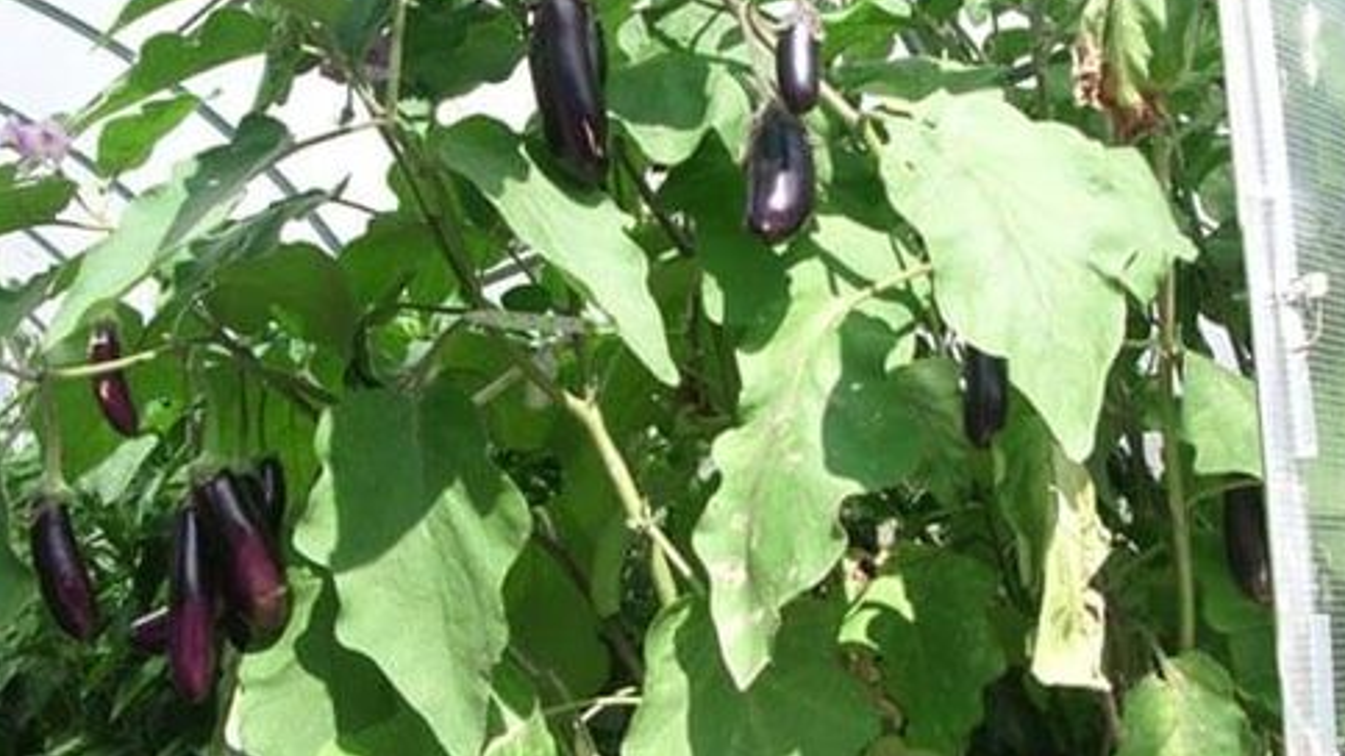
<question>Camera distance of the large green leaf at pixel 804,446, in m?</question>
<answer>about 2.30 m</answer>
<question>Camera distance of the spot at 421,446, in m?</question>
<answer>about 2.42 m</answer>
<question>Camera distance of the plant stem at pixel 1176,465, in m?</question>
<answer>about 2.53 m</answer>
